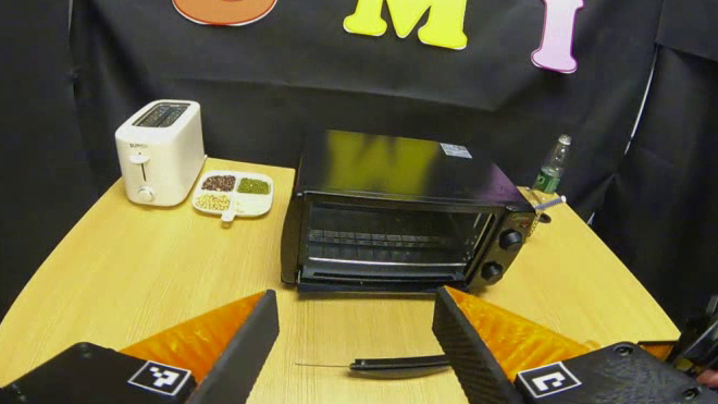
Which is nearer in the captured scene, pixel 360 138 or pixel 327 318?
pixel 327 318

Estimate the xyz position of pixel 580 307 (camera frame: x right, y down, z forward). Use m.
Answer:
(0.367, 0.219, 0.479)

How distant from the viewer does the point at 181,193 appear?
57.4cm

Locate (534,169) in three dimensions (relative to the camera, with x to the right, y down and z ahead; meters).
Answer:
(0.519, -0.095, 0.933)

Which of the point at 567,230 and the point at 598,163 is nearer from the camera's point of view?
the point at 567,230

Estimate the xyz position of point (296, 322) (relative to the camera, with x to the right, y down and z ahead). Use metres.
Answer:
(-0.081, 0.183, 0.430)

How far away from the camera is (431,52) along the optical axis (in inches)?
30.04

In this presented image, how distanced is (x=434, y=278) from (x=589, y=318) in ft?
0.937

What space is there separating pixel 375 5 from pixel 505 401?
853 mm

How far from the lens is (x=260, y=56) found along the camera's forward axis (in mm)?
714

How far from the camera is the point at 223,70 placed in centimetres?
71.4

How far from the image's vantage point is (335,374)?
1.212 feet

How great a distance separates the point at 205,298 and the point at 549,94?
0.961 m

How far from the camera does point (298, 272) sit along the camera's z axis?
0.461 meters

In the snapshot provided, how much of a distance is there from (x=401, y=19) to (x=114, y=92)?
74.5cm

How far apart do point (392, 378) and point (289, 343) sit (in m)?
0.133

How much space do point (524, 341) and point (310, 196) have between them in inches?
11.99

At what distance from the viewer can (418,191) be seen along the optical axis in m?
0.408

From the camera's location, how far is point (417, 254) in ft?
1.680

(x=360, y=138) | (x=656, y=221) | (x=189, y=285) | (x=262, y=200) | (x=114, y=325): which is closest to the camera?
(x=114, y=325)

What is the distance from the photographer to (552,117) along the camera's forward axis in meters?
0.849

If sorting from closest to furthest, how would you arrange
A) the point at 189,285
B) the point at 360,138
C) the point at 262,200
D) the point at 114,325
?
the point at 114,325, the point at 189,285, the point at 360,138, the point at 262,200

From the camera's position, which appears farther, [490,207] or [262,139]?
[262,139]
